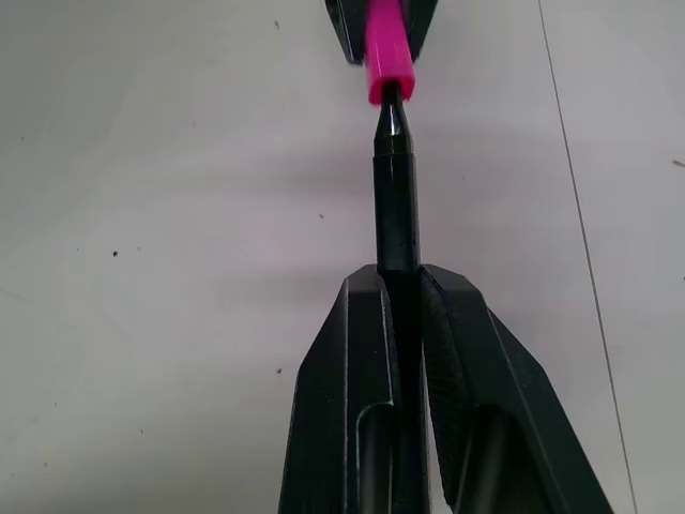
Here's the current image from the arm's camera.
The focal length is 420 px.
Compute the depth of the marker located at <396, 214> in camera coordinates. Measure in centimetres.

About 9.5 centimetres

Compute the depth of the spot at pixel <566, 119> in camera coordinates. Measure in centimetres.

About 24.0 centimetres

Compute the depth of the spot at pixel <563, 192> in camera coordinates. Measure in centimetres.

About 22.9 centimetres

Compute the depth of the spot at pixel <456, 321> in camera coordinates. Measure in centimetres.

About 6.9 centimetres

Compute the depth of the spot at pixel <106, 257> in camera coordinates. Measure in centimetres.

About 19.3 centimetres

